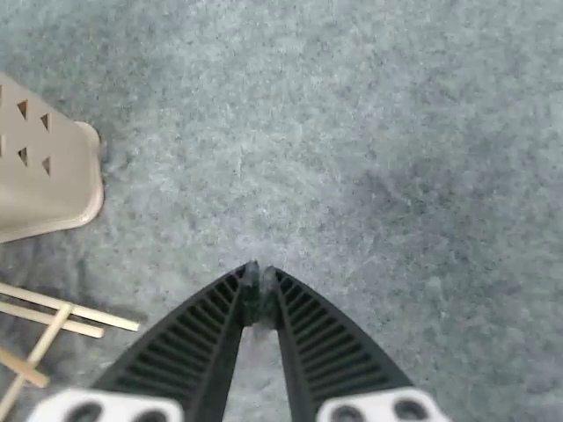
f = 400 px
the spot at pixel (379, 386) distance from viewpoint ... 3 inches.
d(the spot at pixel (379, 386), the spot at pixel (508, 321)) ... 6 inches.
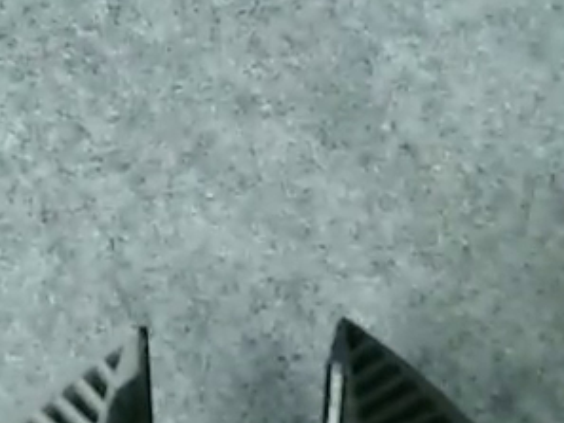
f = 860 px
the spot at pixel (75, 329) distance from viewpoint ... 6 inches.
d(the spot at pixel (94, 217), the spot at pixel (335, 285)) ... 2 inches.
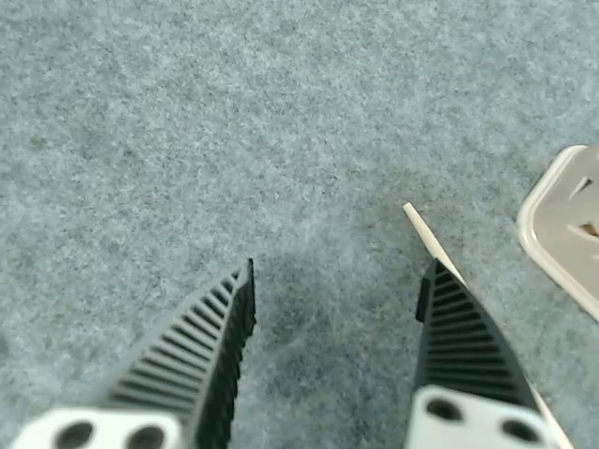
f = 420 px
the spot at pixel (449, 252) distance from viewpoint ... 8 inches.
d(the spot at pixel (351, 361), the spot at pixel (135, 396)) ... 4 inches.
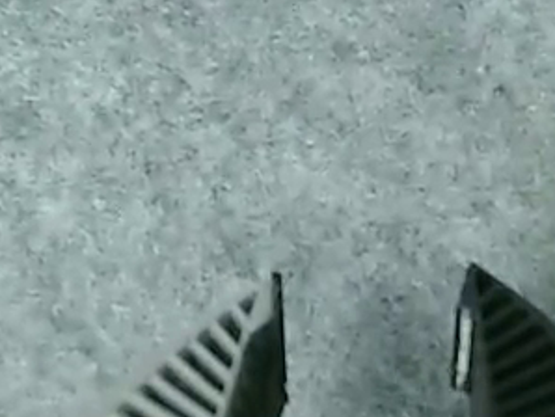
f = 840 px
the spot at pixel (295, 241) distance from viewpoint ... 7 inches.
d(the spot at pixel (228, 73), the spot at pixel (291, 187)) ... 1 inch.
